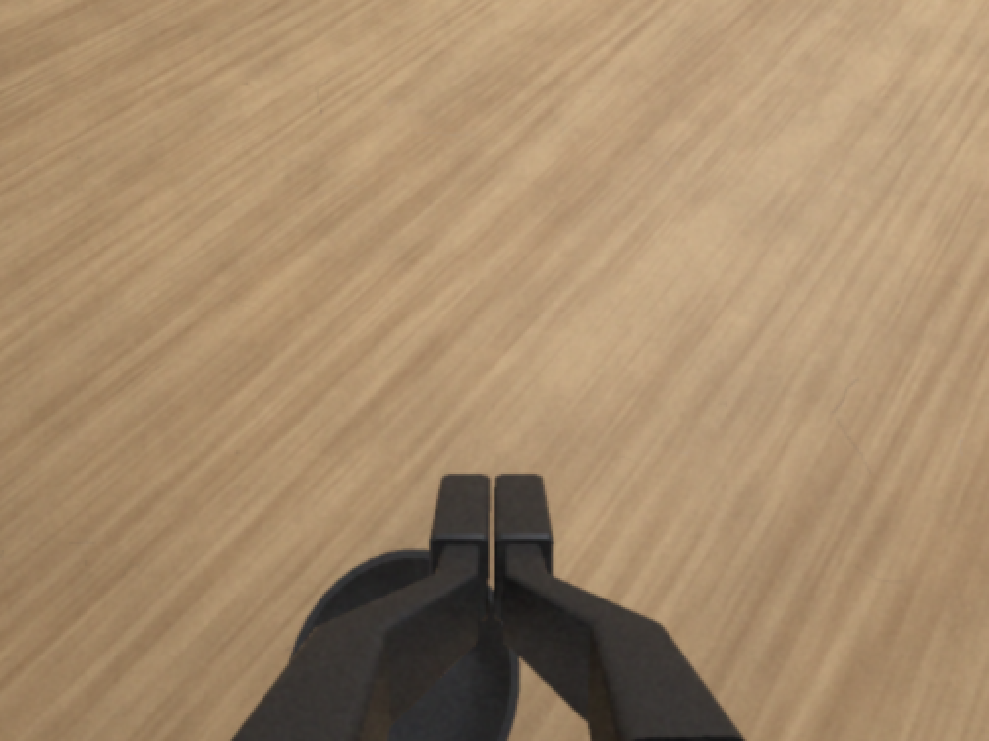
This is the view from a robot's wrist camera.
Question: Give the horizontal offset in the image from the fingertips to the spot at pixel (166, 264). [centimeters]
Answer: Roughly 17.4 centimeters to the left.

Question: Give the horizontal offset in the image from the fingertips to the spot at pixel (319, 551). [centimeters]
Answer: Roughly 7.0 centimeters to the left.

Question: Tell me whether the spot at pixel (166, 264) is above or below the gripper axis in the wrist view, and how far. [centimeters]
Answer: Jog 2.5 centimeters up.

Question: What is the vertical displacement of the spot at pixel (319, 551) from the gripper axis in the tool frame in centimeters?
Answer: You need 8.1 centimeters down.

